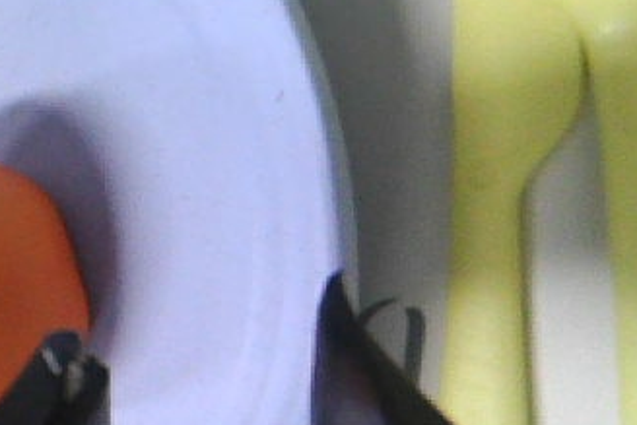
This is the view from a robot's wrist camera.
Lining up the fingers on the small yellow utensil near column 515, row 45 means moving them 51 millimetres right and 30 millimetres up.
Measured along the approach axis, the fingertips are short of the small yellow utensil near column 515, row 45 by 56 millimetres.
